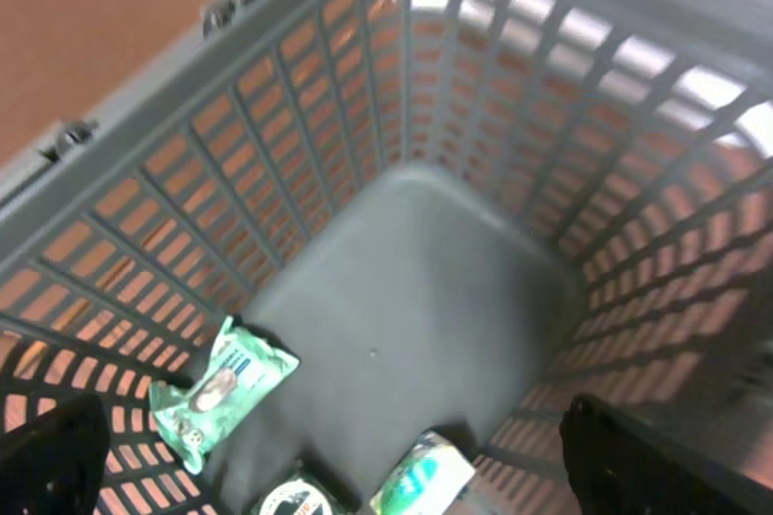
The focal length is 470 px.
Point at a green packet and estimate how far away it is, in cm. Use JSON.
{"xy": [200, 413], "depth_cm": 38.4}
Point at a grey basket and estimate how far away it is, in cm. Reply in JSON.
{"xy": [550, 261], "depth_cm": 41.7}
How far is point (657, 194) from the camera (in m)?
0.302
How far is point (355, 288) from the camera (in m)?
0.437
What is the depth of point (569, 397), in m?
0.292
